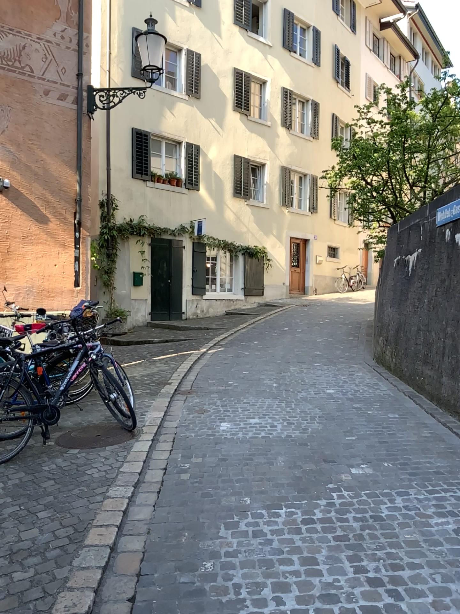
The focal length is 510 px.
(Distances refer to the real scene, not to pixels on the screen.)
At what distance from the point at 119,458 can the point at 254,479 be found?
1.09 meters

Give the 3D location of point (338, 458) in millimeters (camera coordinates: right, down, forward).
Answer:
(823, 1176, 3939)

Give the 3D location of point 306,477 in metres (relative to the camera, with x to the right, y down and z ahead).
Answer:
(0.53, 1.20, 3.58)

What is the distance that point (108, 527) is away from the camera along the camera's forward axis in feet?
9.33

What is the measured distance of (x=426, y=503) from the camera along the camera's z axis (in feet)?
10.3

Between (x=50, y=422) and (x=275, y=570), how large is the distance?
263 centimetres

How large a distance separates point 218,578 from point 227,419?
2.54 metres

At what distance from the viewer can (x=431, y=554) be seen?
2590 millimetres

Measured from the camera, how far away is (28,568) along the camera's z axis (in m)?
2.45

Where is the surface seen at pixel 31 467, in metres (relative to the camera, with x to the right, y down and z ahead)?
(-1.50, 1.22, 3.84)

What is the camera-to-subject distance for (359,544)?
2680 mm

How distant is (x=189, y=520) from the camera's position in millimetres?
2969

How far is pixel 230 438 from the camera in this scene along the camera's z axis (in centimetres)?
439

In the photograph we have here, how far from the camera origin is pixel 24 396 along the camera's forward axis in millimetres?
4227

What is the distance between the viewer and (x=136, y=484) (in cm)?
347
